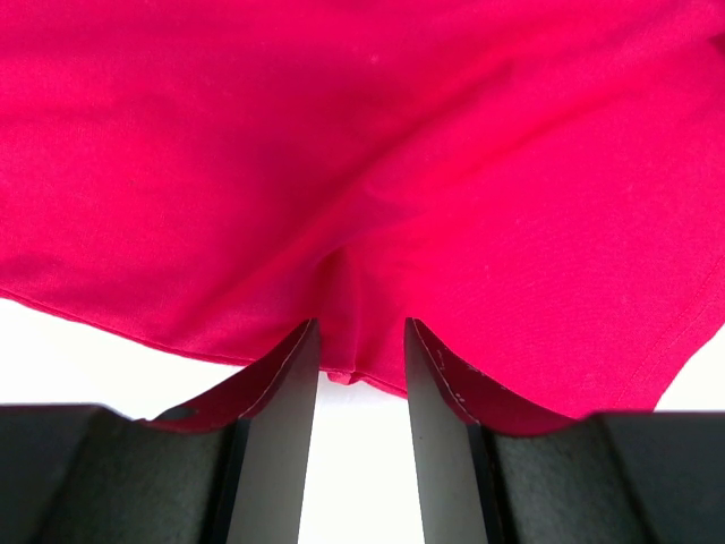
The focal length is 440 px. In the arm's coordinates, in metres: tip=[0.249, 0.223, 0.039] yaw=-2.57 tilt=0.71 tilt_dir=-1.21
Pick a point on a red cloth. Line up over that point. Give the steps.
Red cloth: pixel (230, 170)
Going straight down, the gripper lands at: (351, 315)
Error right in the image ≈ -0.041 m
Error up in the image ≈ 0.054 m
Image right, in the arm's axes = (cos(yaw), sin(yaw)) = (cos(-2.57), sin(-2.57)) = (-0.841, -0.541)
Image up, in the arm's axes = (-sin(yaw), cos(yaw)) = (0.541, -0.841)
Move = error right × image right + error up × image up = -0.041 × (-0.841, -0.541) + 0.054 × (0.541, -0.841) = (0.064, -0.023) m
New position = tip + move = (0.249, 0.223) + (0.064, -0.023) = (0.313, 0.200) m
Distance to move = √(0.064² + (-0.023)²) = 0.068 m
Lined up before the move (within 0.02 m)? 0.068 ≥ 0.02, so no
